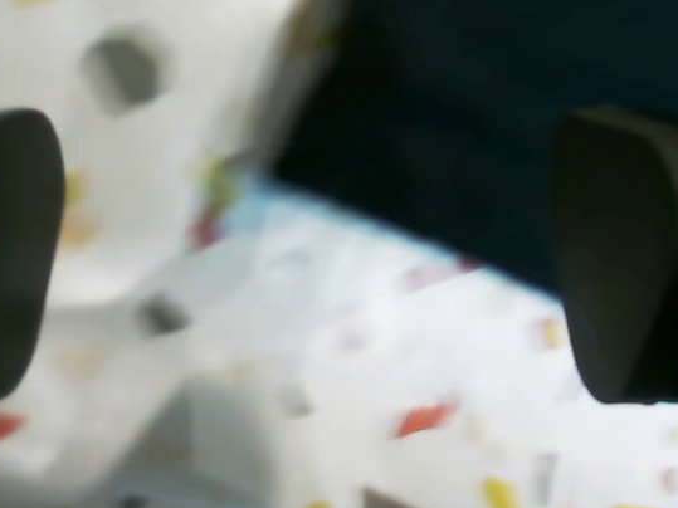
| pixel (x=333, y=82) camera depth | 133 millimetres. |
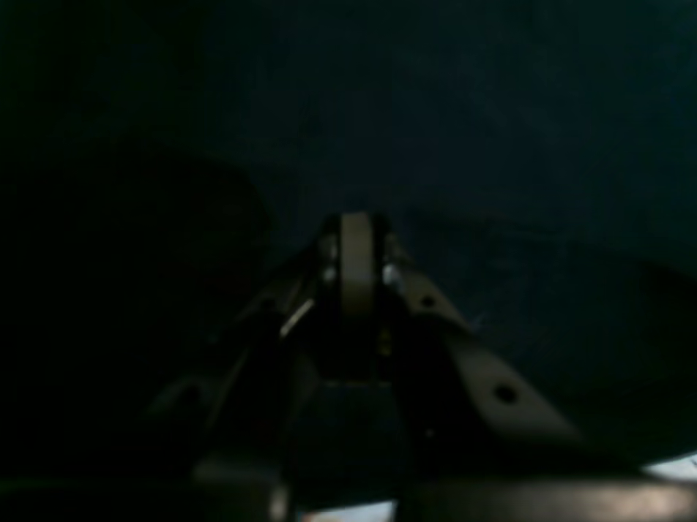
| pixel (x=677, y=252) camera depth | 225 millimetres. |
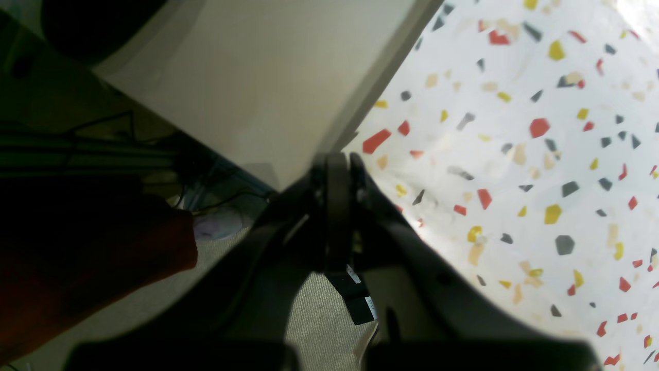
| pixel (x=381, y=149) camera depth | 182 millimetres. |
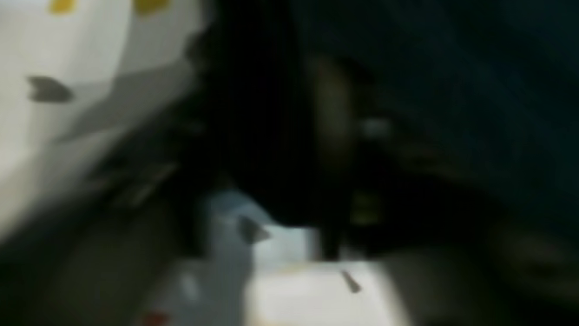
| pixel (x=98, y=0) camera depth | 104 millimetres. |
